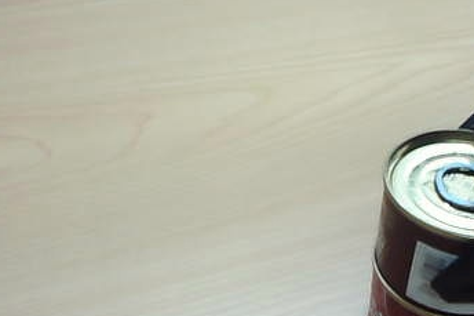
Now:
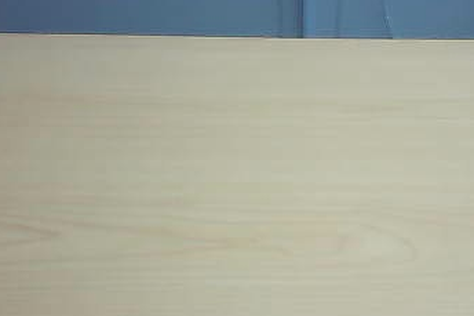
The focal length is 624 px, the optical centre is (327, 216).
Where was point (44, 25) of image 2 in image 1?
out of view
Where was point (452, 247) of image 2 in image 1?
[94, 139]
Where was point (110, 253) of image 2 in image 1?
out of view
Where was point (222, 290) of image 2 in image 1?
out of view
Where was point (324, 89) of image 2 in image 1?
out of view
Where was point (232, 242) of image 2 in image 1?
out of view
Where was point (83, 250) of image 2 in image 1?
out of view
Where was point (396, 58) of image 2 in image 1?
out of view
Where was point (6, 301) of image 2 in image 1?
out of view
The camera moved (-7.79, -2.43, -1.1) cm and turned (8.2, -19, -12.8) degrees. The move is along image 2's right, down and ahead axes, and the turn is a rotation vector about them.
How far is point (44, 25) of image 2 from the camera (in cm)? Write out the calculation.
In image 1: out of view, so can't triangulate
Depth by eye ≈ 194.9 cm
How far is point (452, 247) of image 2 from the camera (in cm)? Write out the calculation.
In image 1: (94, 139)
Lens distortion: small
With the camera's turn undone = (94, 139) rotated by (-8.2, 19, 12.8) degrees = (322, 207)
Disparity in x = 322 - 452 = -130 px
Pixels from centre = 322 - 327 = -5 px
Depth = (focal length * move right - pixels from centre * move ahead) / disparity = (624 * (-7.79) - (-5) * (-1.1)) / (-130) = (-4860.96 - 5.5) / (-130) = -4866.46 / (-130) = 37.4 cm
